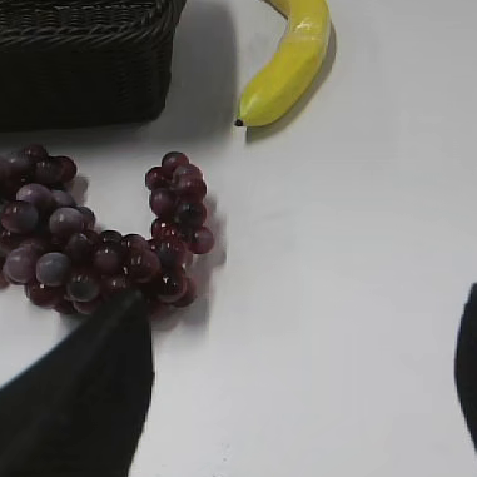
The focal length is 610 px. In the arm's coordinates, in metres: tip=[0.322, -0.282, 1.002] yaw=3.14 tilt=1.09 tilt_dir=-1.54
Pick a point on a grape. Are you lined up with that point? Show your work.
Grape: pixel (63, 233)
Spot straight below the gripper: below the picture
Error right in the picture ≈ -0.140 m
Error up in the picture ≈ 0.150 m
Picture right, in the arm's axes = (cos(yaw), sin(yaw)) = (cos(3.14), sin(3.14)) = (-1.000, 0.002)
Picture up, in the arm's axes = (-sin(yaw), cos(yaw)) = (-0.002, -1.000)
Move = error right · picture right + error up · picture up = -0.140 · (-1.000, 0.002) + 0.150 · (-0.002, -1.000) = (0.140, -0.150) m
Target = tip + move = (0.322, -0.282) + (0.140, -0.150) = (0.462, -0.432) m
Length of the move = √(0.140² + (-0.150)²) = 0.205 m
Lined up (within 0.02 m)? 0.205 ≥ 0.02, so no
